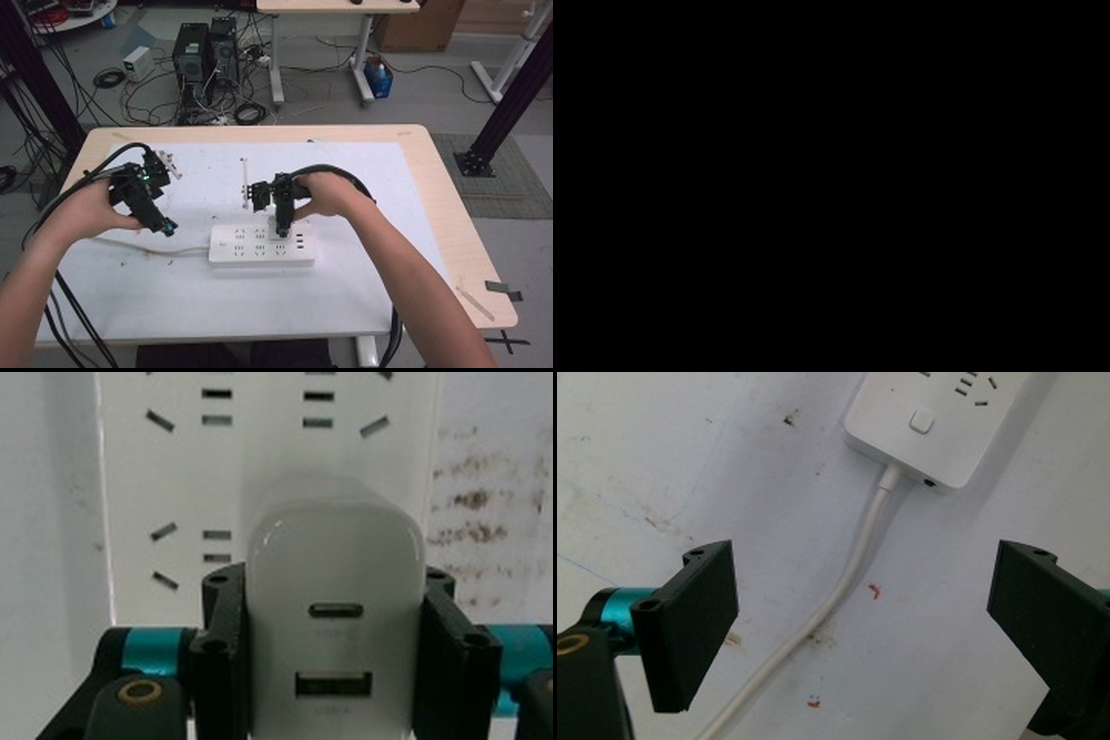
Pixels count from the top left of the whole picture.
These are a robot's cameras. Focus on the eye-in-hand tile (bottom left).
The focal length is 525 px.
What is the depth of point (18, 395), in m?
0.16
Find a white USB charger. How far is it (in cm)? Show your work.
Position in the image: (335, 640)
Edges: (253, 638), (417, 638)
Apparent span = 417 − 253 = 164 px
Real span ≈ 2.9 cm
Depth = focal length × real span ÷ apparent span = 525 × 2.9 ÷ 164 = 9.3 cm
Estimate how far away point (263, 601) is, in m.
0.09
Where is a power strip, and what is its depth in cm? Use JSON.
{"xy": [265, 409], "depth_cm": 13.0}
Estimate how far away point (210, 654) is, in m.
0.08
